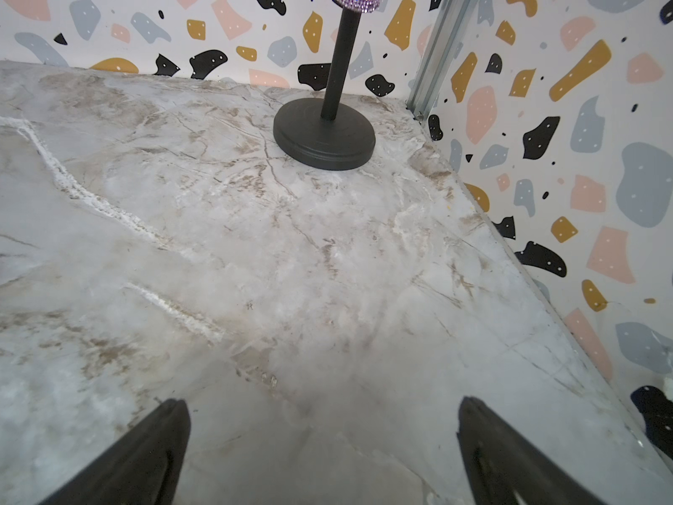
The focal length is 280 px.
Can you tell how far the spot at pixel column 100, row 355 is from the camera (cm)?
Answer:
About 14 centimeters.
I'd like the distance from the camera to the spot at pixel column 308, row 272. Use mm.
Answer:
About 205 millimeters.
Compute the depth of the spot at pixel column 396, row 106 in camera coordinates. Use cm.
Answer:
About 41 centimeters.
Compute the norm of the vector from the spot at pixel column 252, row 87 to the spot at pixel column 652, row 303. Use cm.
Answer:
About 44 centimeters.
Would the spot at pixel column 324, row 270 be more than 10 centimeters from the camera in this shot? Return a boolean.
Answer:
True
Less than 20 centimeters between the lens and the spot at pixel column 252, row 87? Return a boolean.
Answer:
False
